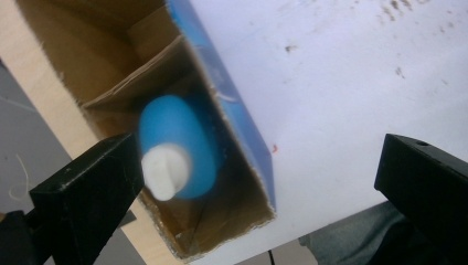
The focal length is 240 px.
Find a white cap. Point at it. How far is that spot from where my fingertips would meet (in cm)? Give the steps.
Where the fingertips would meet: pixel (254, 148), depth ≈ 11.4 cm
White cap: pixel (166, 161), depth ≈ 14.6 cm
Forward = object depth - fingertip depth = 14.6 - 11.4 = 3.2 cm
Right of the fingertips ≈ -5.1 cm
Down from the fingertips ≈ 1.0 cm
Straight-line distance = √(forward² + right² + down²) = √(3.2² + (-5.1)² + 1.0²) = 6.1 cm
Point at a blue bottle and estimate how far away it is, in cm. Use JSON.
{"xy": [182, 160], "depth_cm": 15.5}
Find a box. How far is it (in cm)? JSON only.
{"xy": [124, 59], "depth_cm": 28.6}
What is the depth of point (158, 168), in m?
0.145
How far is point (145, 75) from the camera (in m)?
0.185
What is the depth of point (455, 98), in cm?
30.5
